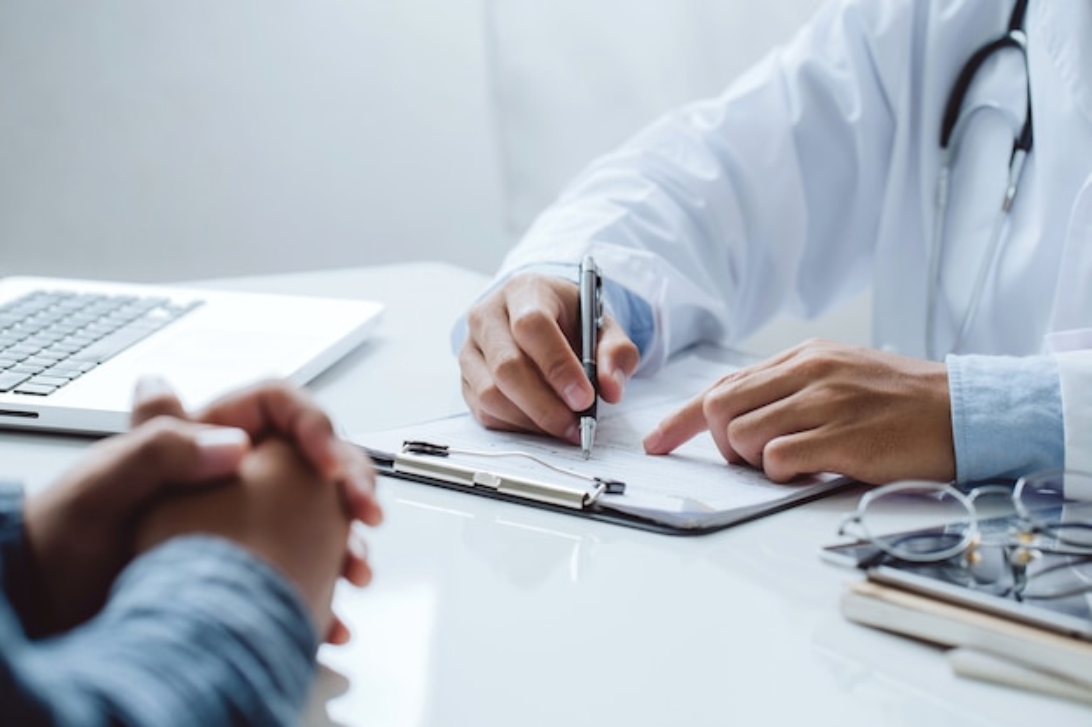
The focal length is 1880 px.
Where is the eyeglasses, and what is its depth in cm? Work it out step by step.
Location: (988, 532)
Endpoints: (843, 520), (1091, 541)
Apparent size = √((1091 - 843)² + (541 - 520)²) = 249 px
True size ≈ 13.4 cm
Depth = focal length · true size / apparent size = 1880 · 13.4 / 249 = 101.2 cm
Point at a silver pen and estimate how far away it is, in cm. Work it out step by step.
Location: (590, 342)
Endpoints: (586, 457), (590, 255)
Apparent size = √((590 - 586)² + (457 - 255)²) = 202 px
True size ≈ 14.2 cm
Depth = focal length · true size / apparent size = 1880 · 14.2 / 202 = 132.2 cm
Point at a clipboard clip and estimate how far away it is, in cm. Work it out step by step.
Location: (503, 482)
Endpoints: (395, 455), (623, 492)
Apparent size = √((623 - 395)² + (492 - 455)²) = 231 px
True size ≈ 14.0 cm
Depth = focal length · true size / apparent size = 1880 · 14.0 / 231 = 113.9 cm
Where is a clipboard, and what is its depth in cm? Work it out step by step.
Location: (609, 468)
Endpoints: (354, 440), (850, 482)
Apparent size = √((850 - 354)² + (482 - 440)²) = 498 px
True size ≈ 30.7 cm
Depth = focal length · true size / apparent size = 1880 · 30.7 / 498 = 115.9 cm
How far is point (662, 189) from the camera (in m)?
1.63
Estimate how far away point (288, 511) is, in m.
0.88
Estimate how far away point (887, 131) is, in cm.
171.4
